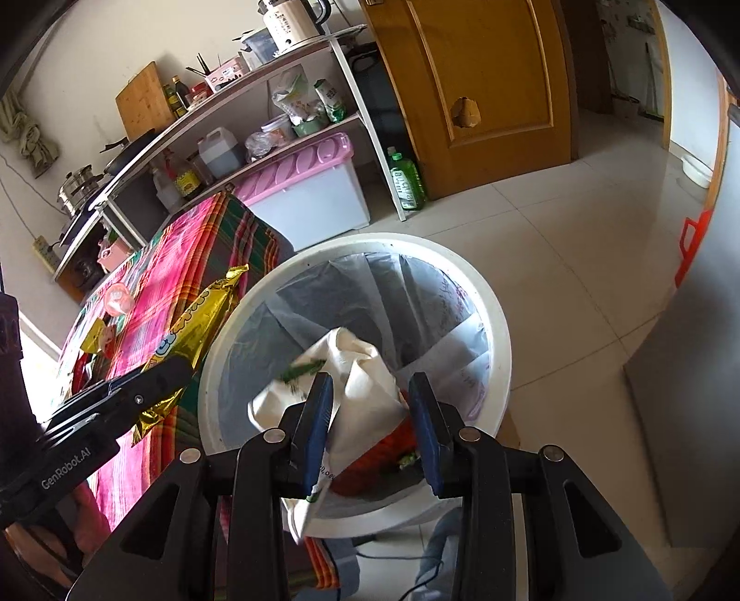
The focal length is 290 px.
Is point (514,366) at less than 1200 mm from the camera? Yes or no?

Yes.

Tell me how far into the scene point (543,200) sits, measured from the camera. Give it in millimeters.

About 877 mm.

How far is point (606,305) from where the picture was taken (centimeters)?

About 56.9 cm.

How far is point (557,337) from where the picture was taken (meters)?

About 0.583 m.

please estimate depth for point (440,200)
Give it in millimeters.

About 1044 mm.

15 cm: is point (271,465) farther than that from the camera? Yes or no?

No.

